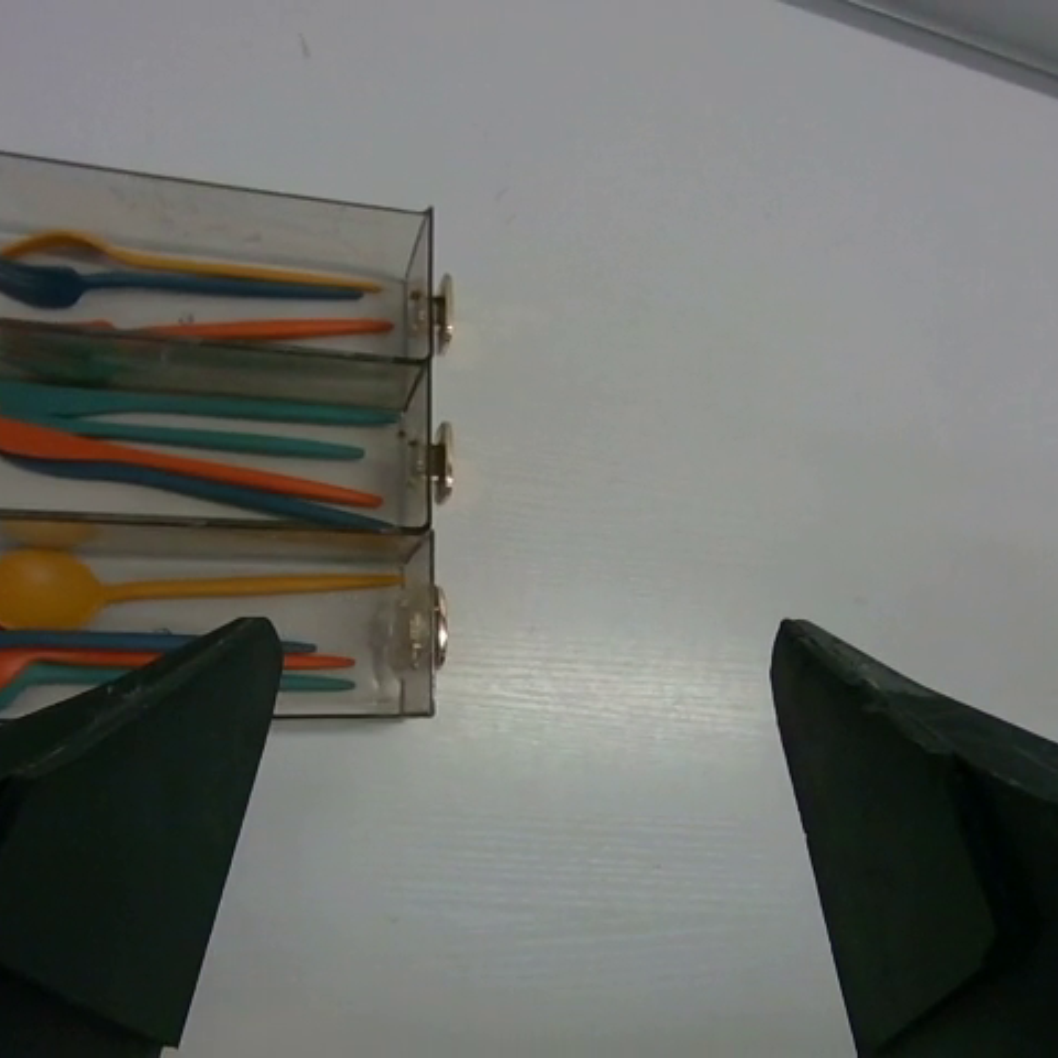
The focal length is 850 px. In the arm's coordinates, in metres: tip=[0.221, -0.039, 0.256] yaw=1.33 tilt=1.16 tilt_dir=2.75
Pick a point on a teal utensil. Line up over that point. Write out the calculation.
Teal utensil: at (16, 397)
Going straight down, the gripper lands at: (360, 706)
Offset right in the picture ≈ -0.159 m
Offset up in the picture ≈ 0.134 m
Picture right, in the arm's axes = (cos(yaw), sin(yaw)) = (cos(1.33), sin(1.33)) = (0.238, 0.971)
Picture up, in the arm's axes = (-sin(yaw), cos(yaw)) = (-0.971, 0.238)
Move = offset right × picture right + offset up × picture up = -0.159 × (0.238, 0.971) + 0.134 × (-0.971, 0.238) = (-0.168, -0.122) m
Goal = tip + move = (0.221, -0.039) + (-0.168, -0.122) = (0.053, -0.161) m
Length of the move = √((-0.168)² + (-0.122)²) = 0.208 m
Lined up to begin with (within 0.02 m)? 0.208 ≥ 0.02, so no
